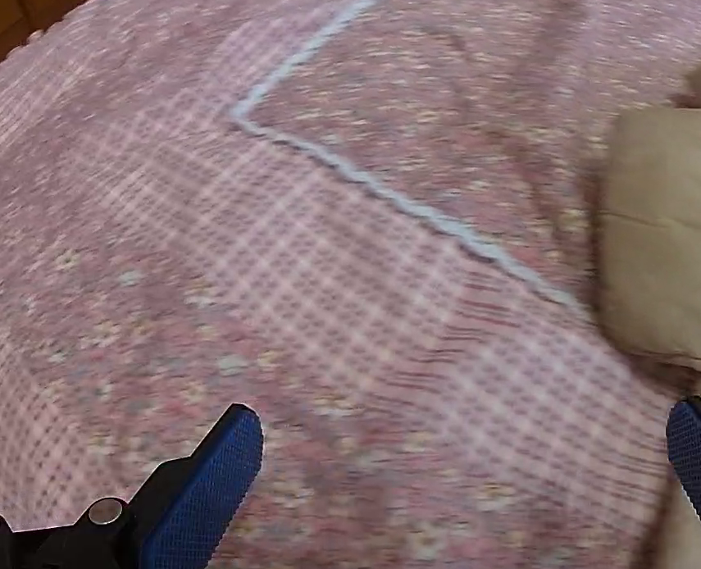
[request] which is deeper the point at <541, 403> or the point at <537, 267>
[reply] the point at <537, 267>
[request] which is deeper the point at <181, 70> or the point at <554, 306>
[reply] the point at <181, 70>
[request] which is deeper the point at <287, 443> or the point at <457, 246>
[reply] the point at <457, 246>
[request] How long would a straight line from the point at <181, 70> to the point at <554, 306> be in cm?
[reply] 24.6 cm
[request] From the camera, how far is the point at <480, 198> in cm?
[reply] 20.8 cm
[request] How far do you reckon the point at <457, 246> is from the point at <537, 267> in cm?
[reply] 3.3 cm
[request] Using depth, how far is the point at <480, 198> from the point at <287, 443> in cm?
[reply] 12.8 cm
